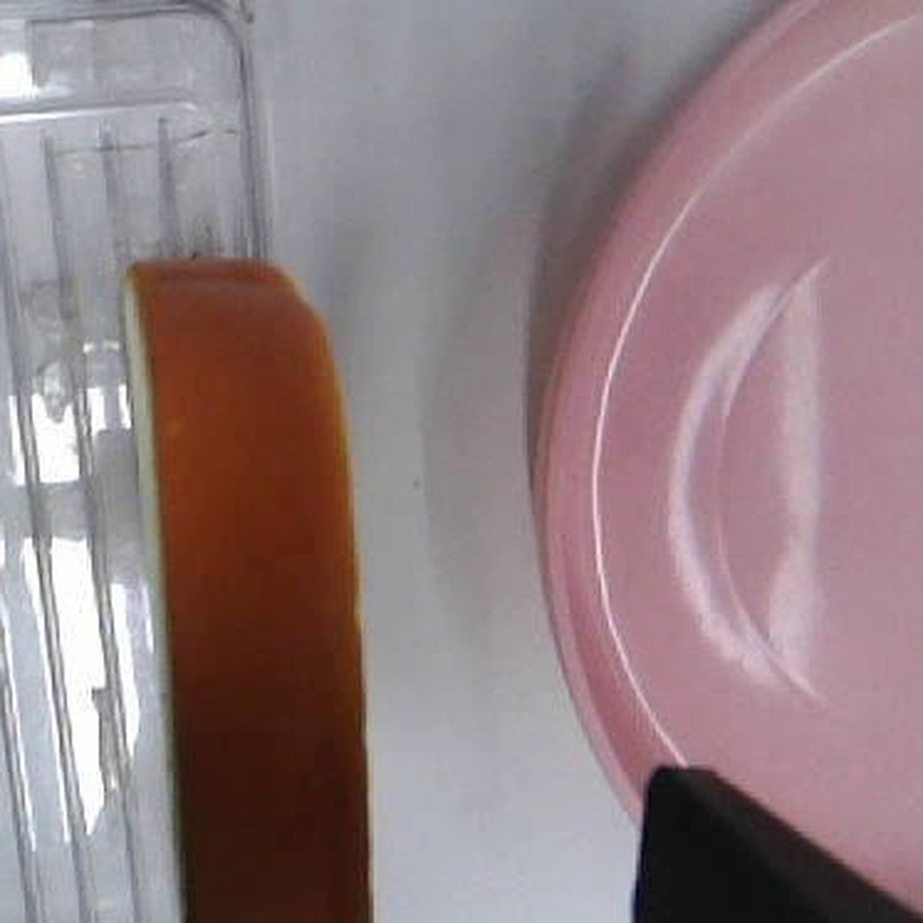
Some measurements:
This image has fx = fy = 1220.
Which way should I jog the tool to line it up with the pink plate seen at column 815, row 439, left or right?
Right, that's it.
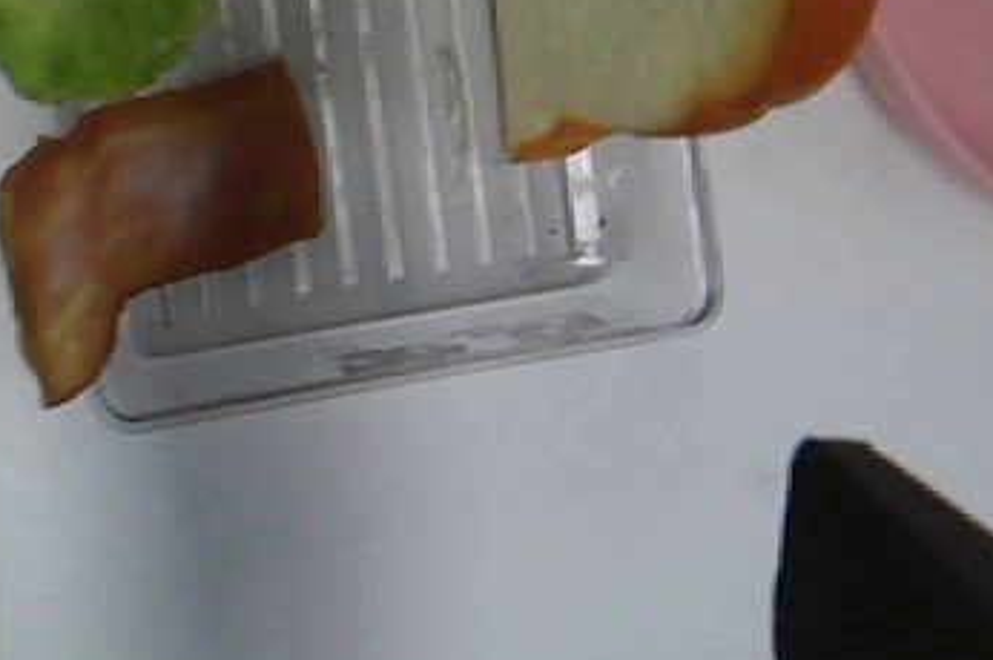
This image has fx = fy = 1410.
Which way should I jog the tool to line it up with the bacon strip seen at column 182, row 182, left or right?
Left, that's it.
